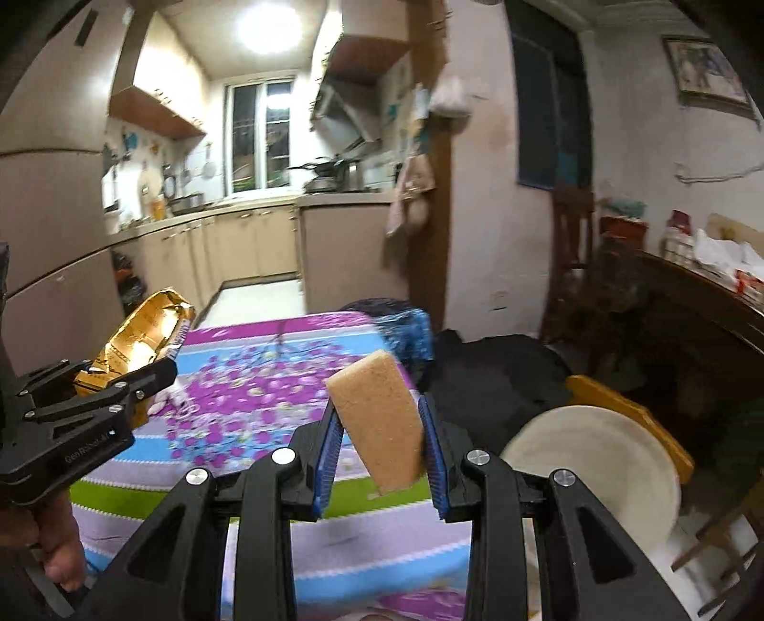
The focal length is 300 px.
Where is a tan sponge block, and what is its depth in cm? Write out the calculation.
Position in the image: (372, 400)
Endpoints: (350, 438), (417, 407)
Span in pixels = √((417 − 350)² + (438 − 407)²) = 74 px
Actual span ≈ 2.7 cm
Depth = focal length × actual span / span in pixels = 300 × 2.7 / 74 = 10.9 cm
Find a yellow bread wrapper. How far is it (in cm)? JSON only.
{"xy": [155, 330], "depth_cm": 15.0}
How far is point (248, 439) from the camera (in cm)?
32.5
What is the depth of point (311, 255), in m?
1.299
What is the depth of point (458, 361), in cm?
112.2
